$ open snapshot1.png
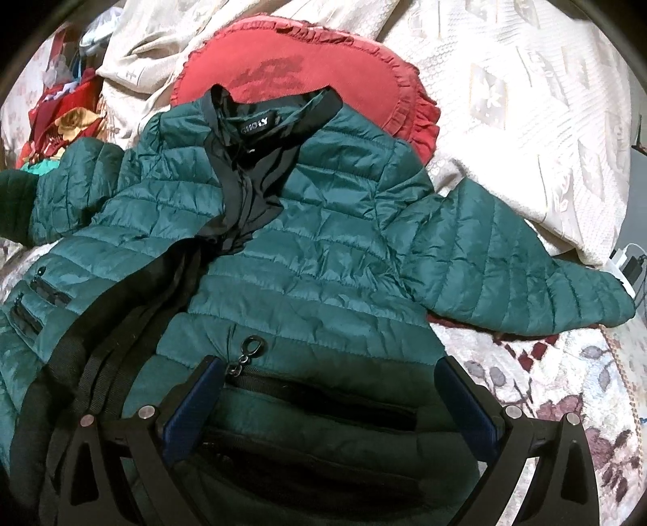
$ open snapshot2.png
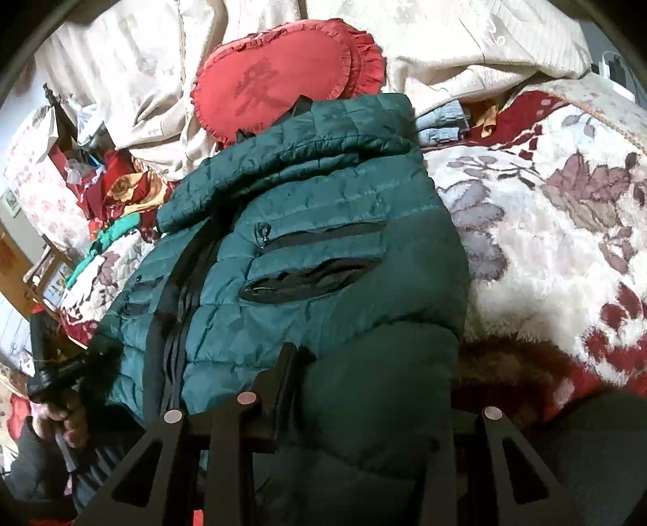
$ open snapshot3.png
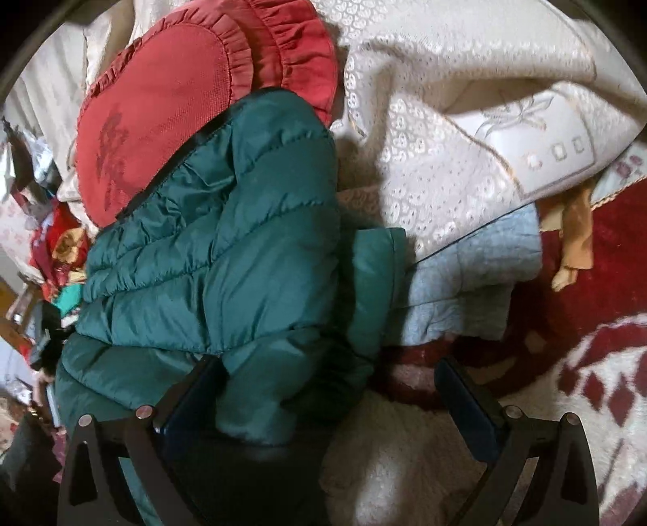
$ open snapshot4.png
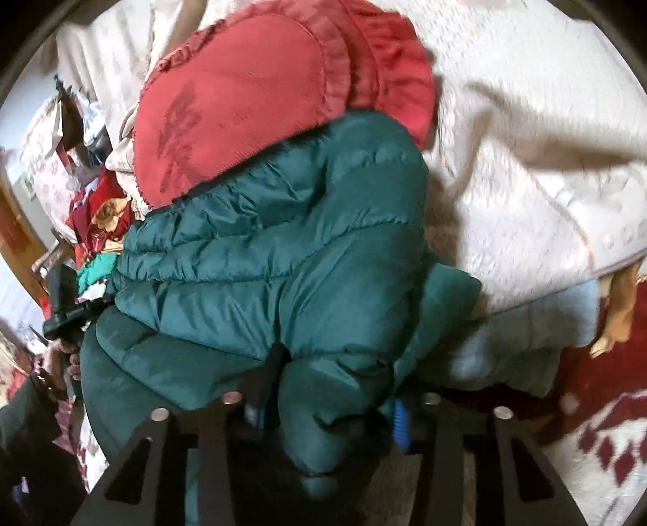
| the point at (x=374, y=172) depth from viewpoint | 12.4 cm |
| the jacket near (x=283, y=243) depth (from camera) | 14.2 cm |
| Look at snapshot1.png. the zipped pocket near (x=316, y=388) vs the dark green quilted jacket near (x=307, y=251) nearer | The zipped pocket |
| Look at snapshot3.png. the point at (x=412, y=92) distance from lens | 14.2 cm |
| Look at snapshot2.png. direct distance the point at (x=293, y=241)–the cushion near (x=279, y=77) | 41.5 cm |
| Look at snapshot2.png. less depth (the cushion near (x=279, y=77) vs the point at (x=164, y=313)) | The point at (x=164, y=313) |
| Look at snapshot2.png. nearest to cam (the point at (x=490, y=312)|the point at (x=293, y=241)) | The point at (x=490, y=312) |
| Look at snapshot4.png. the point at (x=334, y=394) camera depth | 7.6 cm |
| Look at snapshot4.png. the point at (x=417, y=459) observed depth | 11.1 cm |
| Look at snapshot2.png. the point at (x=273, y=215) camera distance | 23.0 cm |
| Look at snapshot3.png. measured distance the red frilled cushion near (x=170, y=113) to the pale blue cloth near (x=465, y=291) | 27.1 cm |
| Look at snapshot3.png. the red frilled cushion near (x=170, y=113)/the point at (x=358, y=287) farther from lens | The red frilled cushion near (x=170, y=113) |
